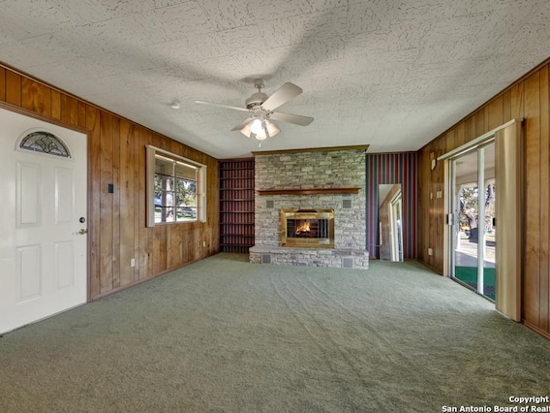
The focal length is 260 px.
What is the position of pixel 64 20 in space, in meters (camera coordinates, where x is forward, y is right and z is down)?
(1.71, -1.47, -1.29)

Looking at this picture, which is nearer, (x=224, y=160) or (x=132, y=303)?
(x=132, y=303)

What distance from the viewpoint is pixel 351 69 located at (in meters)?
2.43

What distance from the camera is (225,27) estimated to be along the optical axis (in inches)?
72.2

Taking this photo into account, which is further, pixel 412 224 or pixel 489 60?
pixel 412 224

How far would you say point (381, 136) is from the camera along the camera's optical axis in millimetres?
4709

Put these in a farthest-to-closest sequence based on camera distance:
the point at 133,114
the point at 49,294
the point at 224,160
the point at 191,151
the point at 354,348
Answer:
1. the point at 224,160
2. the point at 191,151
3. the point at 133,114
4. the point at 49,294
5. the point at 354,348

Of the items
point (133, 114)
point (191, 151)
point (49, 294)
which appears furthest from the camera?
point (191, 151)

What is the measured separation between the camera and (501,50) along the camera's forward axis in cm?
219

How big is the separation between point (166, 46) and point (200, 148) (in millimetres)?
3664

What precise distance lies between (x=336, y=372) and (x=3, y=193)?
325 centimetres

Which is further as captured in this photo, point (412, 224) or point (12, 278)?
point (412, 224)

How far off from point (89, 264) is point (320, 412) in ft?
10.1

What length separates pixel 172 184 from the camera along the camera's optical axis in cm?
496

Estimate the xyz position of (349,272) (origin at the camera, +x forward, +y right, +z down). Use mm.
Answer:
(4700, 1332, 1206)

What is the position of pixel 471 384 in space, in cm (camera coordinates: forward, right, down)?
(176, 130, 118)

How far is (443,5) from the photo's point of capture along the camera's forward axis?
170 cm

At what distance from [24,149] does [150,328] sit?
216 centimetres

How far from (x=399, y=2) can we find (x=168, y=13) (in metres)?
1.51

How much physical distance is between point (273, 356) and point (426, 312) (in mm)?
1927

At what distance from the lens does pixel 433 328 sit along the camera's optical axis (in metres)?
2.56

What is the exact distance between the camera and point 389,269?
16.4 ft

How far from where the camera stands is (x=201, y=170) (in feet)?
19.6
